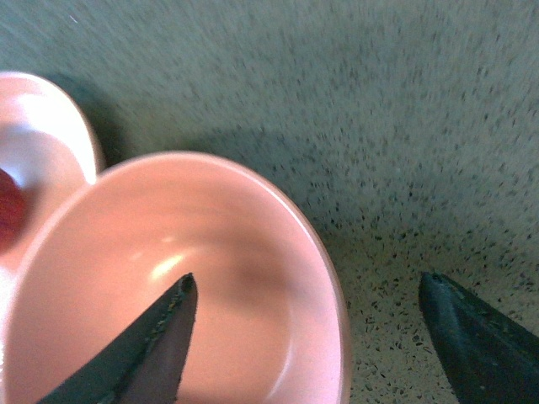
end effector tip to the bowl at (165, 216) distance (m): 0.093
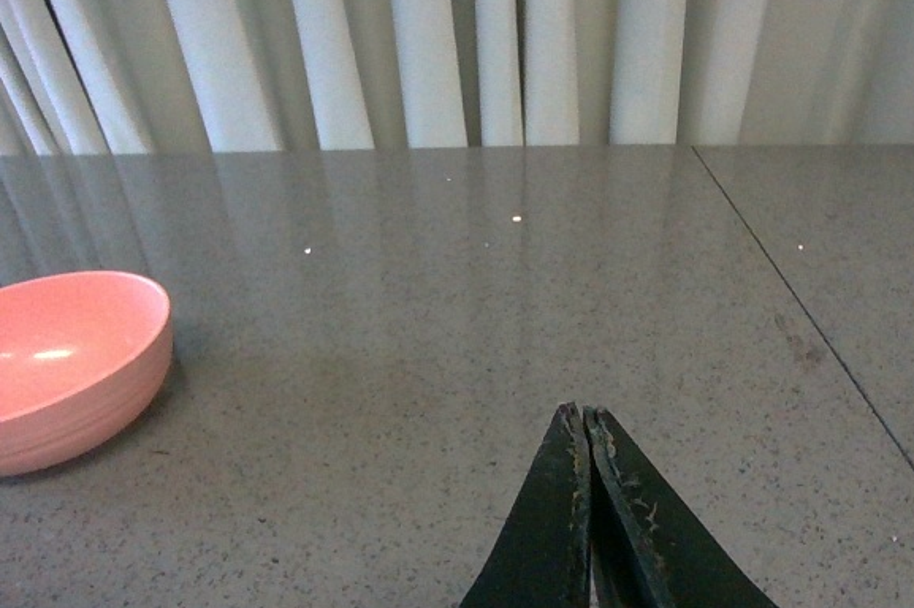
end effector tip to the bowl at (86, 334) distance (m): 0.385
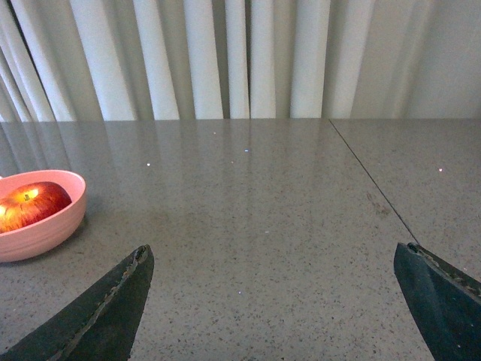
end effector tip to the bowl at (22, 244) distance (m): 0.283
